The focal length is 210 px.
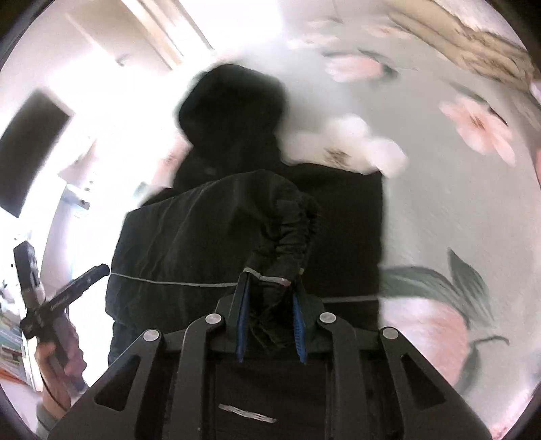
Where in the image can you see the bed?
[456, 217]

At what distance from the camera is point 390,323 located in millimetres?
197

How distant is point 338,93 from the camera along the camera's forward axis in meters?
0.367

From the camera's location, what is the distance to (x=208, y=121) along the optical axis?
1.281ft

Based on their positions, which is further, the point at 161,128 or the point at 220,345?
the point at 161,128

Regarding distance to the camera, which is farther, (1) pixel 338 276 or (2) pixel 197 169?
(2) pixel 197 169

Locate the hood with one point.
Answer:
(233, 112)

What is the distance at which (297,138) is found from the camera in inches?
13.78

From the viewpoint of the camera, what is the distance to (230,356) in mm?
60

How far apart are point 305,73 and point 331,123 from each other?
0.777ft

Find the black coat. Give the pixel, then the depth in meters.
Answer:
(210, 244), 0.169 meters

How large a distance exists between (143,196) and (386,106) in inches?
23.02

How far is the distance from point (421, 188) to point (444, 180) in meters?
0.048

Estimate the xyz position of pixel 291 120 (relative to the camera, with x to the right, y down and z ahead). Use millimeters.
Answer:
(42, -208, 375)

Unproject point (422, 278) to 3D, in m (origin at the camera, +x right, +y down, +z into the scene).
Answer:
(0.184, 0.062, 0.200)

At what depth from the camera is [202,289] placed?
16.7 cm

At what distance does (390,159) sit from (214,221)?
270mm

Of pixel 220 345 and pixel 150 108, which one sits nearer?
pixel 220 345

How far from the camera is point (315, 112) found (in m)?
0.362

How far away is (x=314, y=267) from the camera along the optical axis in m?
0.190
